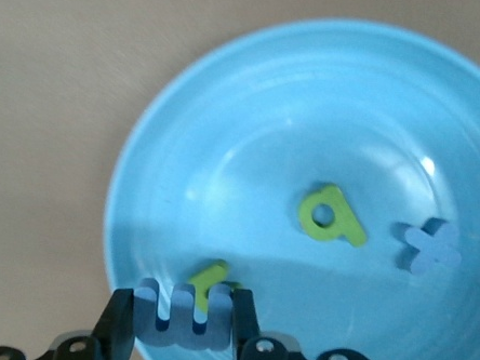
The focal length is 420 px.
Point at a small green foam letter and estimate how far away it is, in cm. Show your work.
Pixel: (345, 224)
Edge pixels: (309, 235), (351, 210)
Size in the image = √((351 - 309)² + (235 - 210)²) = 49 px
Physical size ≈ 2.3 cm
Distance from the camera = focal length × physical size / size in the image = 420 × 2.3 / 49 = 19.7 cm
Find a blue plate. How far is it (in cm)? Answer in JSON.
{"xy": [367, 108], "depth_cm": 19.2}
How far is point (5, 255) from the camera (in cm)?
23.4
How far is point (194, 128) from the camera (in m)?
0.20
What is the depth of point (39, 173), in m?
0.23
